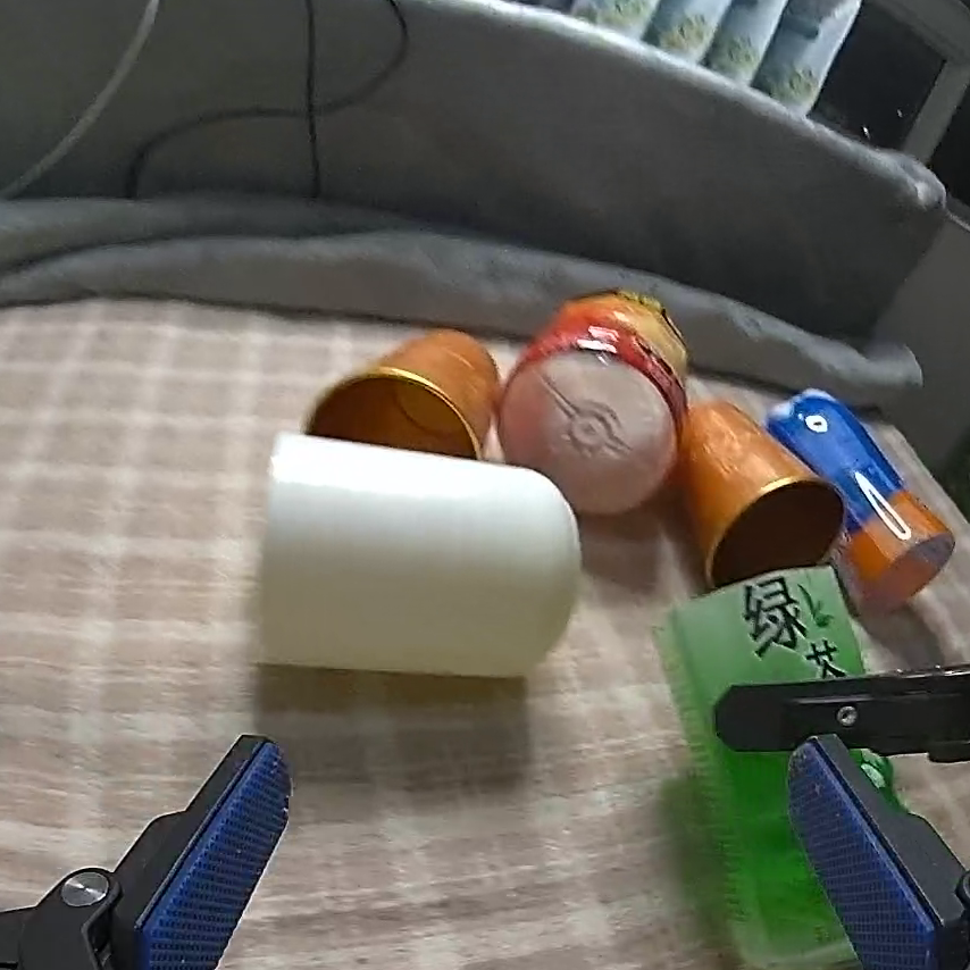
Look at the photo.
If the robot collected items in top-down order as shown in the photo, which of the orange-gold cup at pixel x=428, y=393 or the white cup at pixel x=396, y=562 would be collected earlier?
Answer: the orange-gold cup
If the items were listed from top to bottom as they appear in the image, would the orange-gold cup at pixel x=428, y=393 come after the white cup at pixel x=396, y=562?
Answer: no
